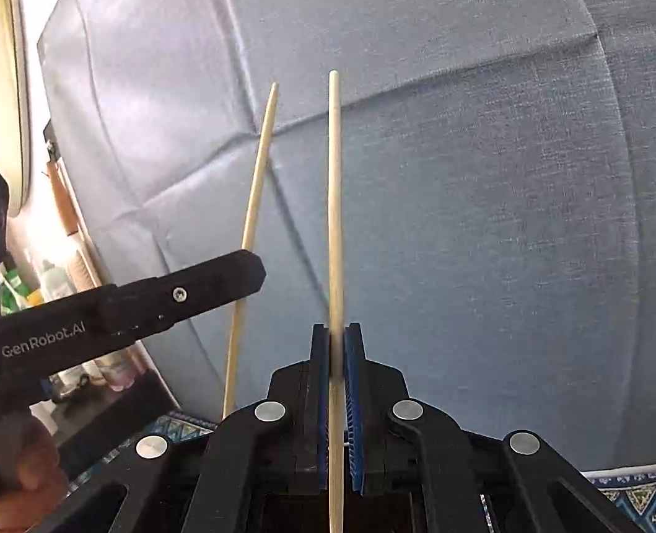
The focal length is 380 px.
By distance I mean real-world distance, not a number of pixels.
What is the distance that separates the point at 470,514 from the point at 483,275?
170 mm

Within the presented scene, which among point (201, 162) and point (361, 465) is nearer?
point (361, 465)

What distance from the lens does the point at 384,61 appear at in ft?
0.587

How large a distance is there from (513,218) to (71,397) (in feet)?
2.278

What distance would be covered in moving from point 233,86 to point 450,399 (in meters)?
0.270

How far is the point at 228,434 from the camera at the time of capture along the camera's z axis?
71 mm

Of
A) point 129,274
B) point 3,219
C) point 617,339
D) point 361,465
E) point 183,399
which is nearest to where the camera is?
point 361,465

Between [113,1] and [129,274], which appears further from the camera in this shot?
[129,274]

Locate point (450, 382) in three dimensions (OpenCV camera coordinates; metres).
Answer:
(0.086, 0.083, 0.252)

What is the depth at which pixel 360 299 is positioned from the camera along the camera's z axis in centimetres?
25.6

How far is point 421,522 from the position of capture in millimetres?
54

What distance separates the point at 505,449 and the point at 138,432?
597mm

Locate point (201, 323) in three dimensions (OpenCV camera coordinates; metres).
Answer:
(-0.134, 0.062, 0.388)

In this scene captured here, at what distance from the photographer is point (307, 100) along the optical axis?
8.34 inches

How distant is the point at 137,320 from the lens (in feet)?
0.362

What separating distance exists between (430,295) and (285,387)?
156mm

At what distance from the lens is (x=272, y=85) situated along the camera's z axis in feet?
0.717

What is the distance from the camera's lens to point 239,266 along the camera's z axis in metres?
0.155

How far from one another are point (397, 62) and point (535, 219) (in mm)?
109

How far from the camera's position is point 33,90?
427 mm

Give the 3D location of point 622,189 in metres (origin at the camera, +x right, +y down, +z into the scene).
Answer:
(0.145, -0.035, 0.143)

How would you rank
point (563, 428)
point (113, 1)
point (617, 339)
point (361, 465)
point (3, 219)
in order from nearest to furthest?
point (361, 465)
point (3, 219)
point (617, 339)
point (563, 428)
point (113, 1)

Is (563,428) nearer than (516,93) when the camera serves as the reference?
No
